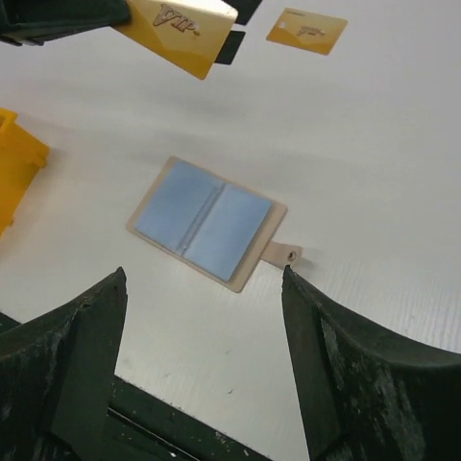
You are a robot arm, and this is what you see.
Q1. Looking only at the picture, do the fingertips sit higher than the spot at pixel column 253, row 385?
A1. yes

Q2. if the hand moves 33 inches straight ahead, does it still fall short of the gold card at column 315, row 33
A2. no

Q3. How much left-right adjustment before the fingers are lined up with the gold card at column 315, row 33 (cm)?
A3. 12.7 to the right

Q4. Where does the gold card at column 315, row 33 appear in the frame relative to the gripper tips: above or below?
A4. above

